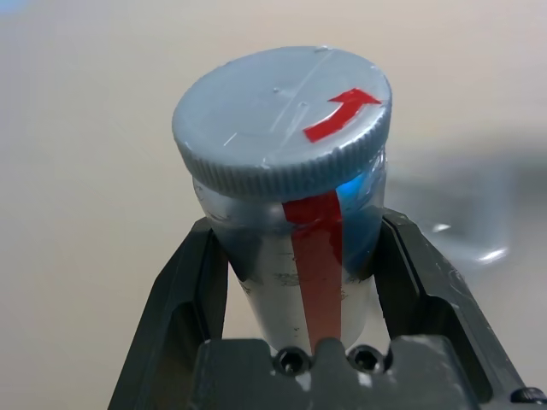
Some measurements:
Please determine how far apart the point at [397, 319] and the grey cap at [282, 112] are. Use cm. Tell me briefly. distance from the point at [397, 319] to the grey cap at [282, 112] is roughly 6.4 centimetres
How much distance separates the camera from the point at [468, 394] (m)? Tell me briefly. The camera is separated from the point at [468, 394] by 0.054 metres.
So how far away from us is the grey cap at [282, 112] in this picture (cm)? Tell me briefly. Along the camera's viewing axis, the grey cap at [282, 112] is 7.8 centimetres out.
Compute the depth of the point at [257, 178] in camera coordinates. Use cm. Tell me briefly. The point at [257, 178] is at a depth of 7.2 centimetres.
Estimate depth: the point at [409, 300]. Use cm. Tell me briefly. The depth of the point at [409, 300] is 8.4 centimetres.
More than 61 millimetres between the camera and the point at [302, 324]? Yes
